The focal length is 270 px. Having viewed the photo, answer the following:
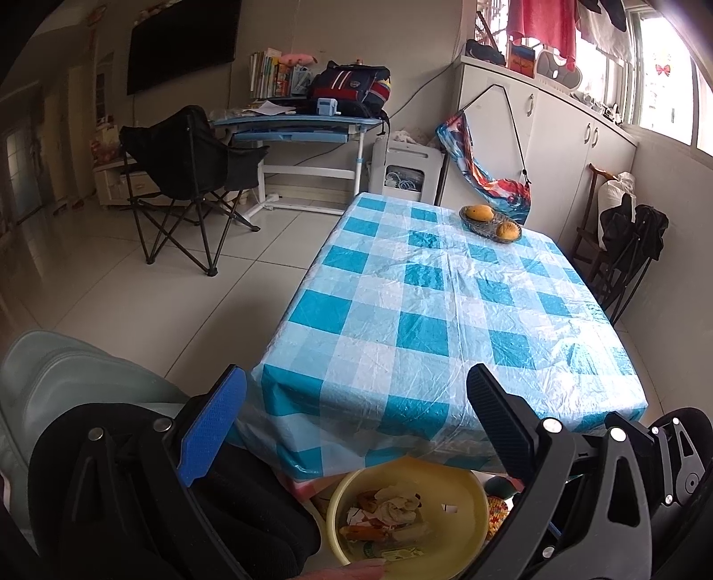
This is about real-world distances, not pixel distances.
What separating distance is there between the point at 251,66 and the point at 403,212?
1.366 meters

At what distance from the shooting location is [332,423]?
0.790 feet

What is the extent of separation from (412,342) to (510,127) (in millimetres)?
1330

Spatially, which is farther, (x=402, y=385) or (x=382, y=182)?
(x=382, y=182)

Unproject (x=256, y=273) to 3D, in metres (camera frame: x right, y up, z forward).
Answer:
(-0.397, 0.065, 1.058)

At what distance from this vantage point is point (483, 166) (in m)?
1.171

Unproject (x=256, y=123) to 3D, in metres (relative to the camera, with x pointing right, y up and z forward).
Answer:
(-0.465, 0.783, 1.067)

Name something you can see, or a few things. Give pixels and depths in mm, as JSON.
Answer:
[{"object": "shallow dish", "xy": [484, 228], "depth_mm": 509}, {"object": "basin", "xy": [464, 500], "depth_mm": 298}, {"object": "black folding chair", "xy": [187, 179], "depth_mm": 785}]

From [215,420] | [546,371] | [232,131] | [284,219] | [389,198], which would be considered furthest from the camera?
[284,219]

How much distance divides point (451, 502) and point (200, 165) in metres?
1.141

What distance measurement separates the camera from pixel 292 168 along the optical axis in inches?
54.61

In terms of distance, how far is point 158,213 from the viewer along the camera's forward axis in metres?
1.429

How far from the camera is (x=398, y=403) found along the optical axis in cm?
21.2

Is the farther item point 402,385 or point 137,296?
point 137,296

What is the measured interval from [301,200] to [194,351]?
1.190 m

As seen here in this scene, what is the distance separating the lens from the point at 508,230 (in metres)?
0.479

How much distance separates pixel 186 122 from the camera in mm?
636

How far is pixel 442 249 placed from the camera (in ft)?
1.431
